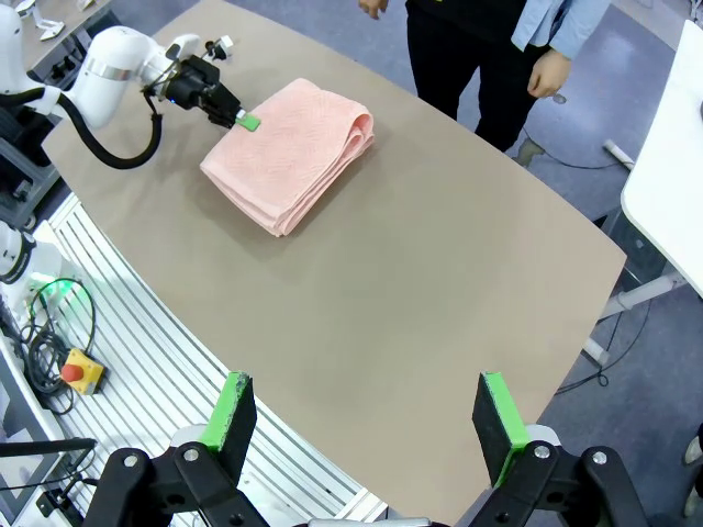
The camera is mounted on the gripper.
proximity winner the point at <612, 172> vs the point at <169, 432>: The point at <169, 432>
Distance (the point at <614, 433>, the point at <336, 80>): 159.1 cm
distance camera to the point at <336, 80>: 73.5 cm
the point at <614, 433> range from camera: 126.9 cm
farther one between the point at <299, 53> and the point at <656, 470>: The point at <656, 470>
the point at <536, 149> distance from the point at <656, 470>: 153.9 cm
point-to-point distance the point at <169, 432>–the point at <299, 53>: 82.9 cm
